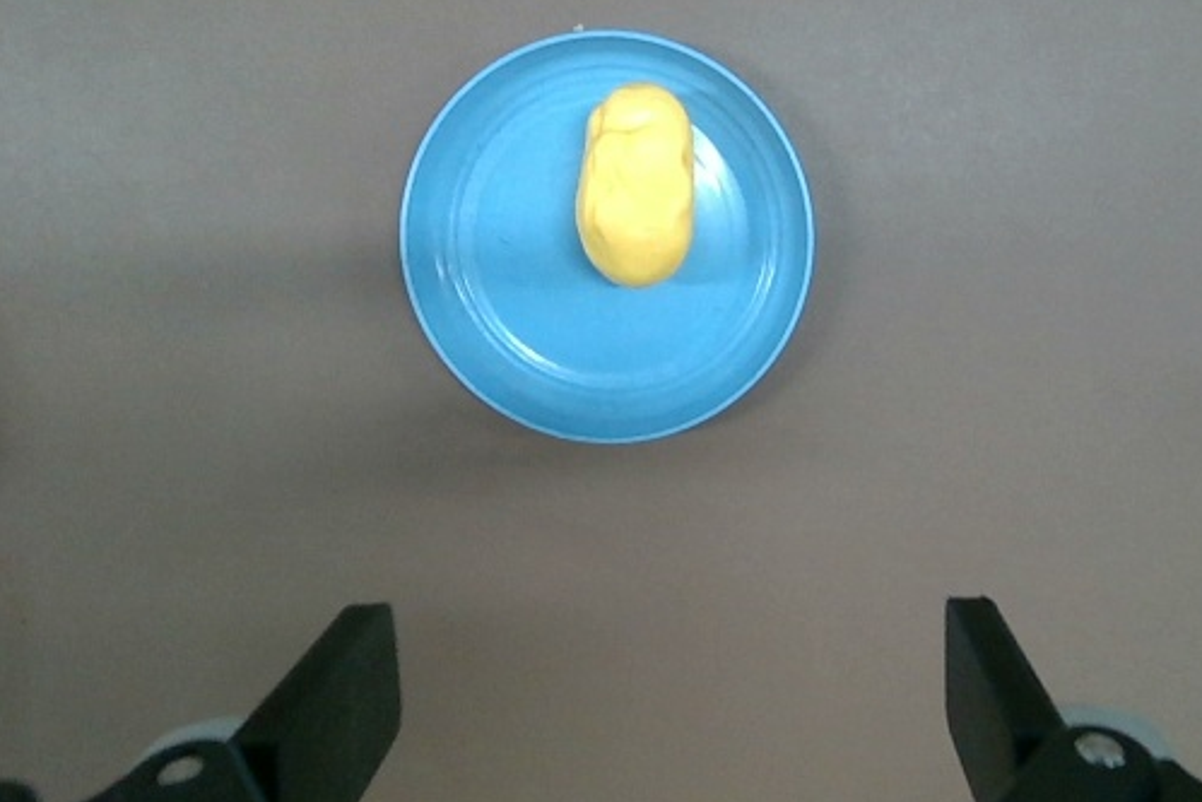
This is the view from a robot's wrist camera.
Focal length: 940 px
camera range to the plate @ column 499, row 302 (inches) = 18.2
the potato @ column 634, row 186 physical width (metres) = 0.051
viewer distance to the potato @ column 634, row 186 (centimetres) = 41.6
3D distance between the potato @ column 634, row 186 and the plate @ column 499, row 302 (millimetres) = 101
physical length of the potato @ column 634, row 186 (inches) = 3.7
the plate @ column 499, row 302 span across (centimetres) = 20.0
